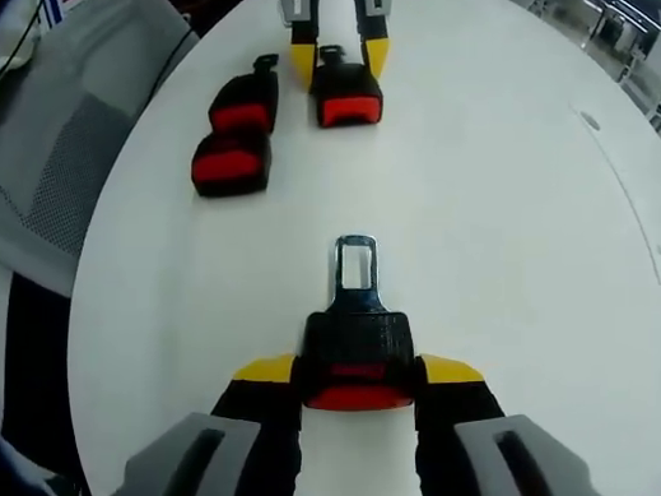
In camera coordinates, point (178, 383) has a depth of 12.4 cm.
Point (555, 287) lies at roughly 14.4 cm from the camera.
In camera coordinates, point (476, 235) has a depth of 16.3 cm.
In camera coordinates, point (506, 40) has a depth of 32.4 cm.
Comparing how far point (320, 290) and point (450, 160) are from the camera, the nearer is point (320, 290).
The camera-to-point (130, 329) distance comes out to 13.7 cm.
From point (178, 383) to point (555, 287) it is 25.5 cm.
